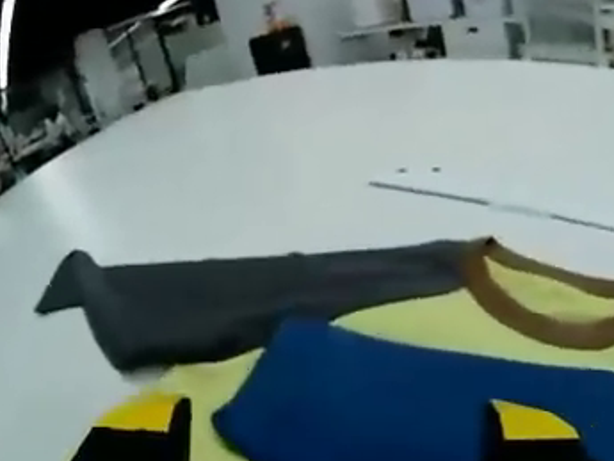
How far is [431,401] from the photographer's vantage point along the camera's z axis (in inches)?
6.06

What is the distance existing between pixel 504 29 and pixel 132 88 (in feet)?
16.303

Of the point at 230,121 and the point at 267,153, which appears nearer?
the point at 267,153

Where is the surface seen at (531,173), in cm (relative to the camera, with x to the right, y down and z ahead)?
(20.3, -5.2, 29.8)

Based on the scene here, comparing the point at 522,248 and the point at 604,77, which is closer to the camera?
the point at 522,248

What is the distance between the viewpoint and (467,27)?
1.795 metres

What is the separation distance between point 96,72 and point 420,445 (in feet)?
19.197

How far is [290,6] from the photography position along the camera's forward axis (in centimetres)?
243.1

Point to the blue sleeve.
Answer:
(440, 458)

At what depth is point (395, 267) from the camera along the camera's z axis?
243 millimetres

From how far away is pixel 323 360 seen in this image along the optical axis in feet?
0.634

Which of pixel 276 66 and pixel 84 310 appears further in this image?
pixel 276 66

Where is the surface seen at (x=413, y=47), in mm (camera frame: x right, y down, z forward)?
(801, -1407, 2567)

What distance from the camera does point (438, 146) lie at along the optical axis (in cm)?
39.2

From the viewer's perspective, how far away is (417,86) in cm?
64.1

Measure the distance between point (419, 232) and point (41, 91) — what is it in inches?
224.35

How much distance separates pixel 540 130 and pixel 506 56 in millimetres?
1820

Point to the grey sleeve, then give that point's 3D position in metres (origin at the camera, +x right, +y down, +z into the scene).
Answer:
(235,298), at (-0.050, 0.047, 0.258)

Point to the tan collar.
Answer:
(565,307)

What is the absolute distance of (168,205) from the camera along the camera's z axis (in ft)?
1.498
